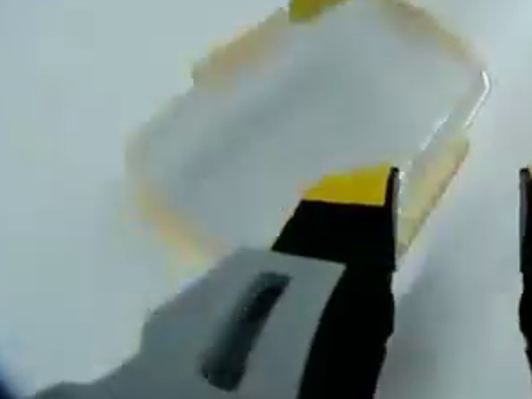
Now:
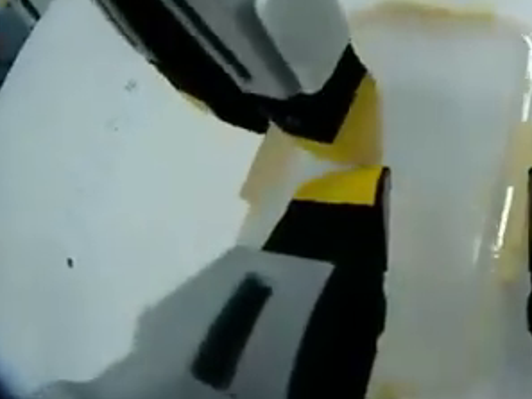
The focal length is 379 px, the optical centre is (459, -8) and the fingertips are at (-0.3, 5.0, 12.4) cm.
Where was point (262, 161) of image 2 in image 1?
[228, 53]
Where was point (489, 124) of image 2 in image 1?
[423, 121]
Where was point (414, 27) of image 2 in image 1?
[393, 20]
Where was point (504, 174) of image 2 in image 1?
[419, 170]
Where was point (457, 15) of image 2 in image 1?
[440, 29]
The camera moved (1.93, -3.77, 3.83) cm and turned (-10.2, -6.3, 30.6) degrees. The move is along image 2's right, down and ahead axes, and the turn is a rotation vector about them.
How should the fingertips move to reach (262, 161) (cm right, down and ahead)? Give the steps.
Same point in image 1: (228, 53)
Lens distortion: large, but it mostly cancels out here
With the camera's turn undone = (228, 53) rotated by (10.2, 6.3, -30.6) degrees = (327, 76)
Parallax in y = 76 − 161 = -85 px
Pixels from centre = 76 − (-8) = 84 px
Depth = (focal length × move down − pixels from centre × move ahead) / parallax = (379 × (-3.77) − 84 × 3.83) / (-85) = (-1428.83 − 321.72) / (-85) = -1750.55 / (-85) = 20.6 cm
Right of the camera ≈ -12.9 cm
Down from the camera ≈ 11.1 cm
Offset = (right, down, depth) − fingertips = (-12.9, 11.1, 20.6) − (-0.3, 5.0, 12.4) = (-12.6, 6.1, 8.2) cm
Would closing now pinch that exact spot? no
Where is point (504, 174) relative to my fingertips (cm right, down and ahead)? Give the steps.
Same point in image 1: (419, 170)
Lens distortion: large, but it mostly cancels out here
With the camera's turn undone = (419, 170) rotated by (10.2, 6.3, -30.6) degrees = (534, 82)
Parallax in y = 82 − 174 = -92 px
Pixels from centre = 82 − (-8) = 90 px
Depth = (focal length × move down − pixels from centre × move ahead) / parallax = (379 × (-3.77) − 90 × 3.83) / (-92) = (-1428.83 − 344.7) / (-92) = -1773.53 / (-92) = 19.3 cm
Right of the camera ≈ 2.5 cm
Down from the camera ≈ 10.1 cm
Offset = (right, down, depth) − fingertips = (2.5, 10.1, 19.3) − (-0.3, 5.0, 12.4) = (2.8, 5.1, 6.9) cm
Would closing now pinch that exact spot? no
